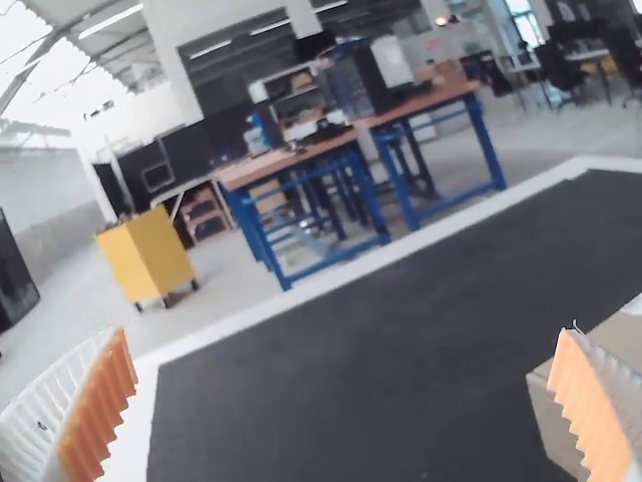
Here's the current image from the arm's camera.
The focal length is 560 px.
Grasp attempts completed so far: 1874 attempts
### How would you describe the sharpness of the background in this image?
Somewhat blurry and soft.

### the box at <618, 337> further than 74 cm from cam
No

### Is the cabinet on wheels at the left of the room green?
No, it is yellow.

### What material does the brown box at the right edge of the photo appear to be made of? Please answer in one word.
Cardboard

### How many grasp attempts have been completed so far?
A total of 1874 grasp attempts have been completed so far.

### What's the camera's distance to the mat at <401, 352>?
~67.1 cm

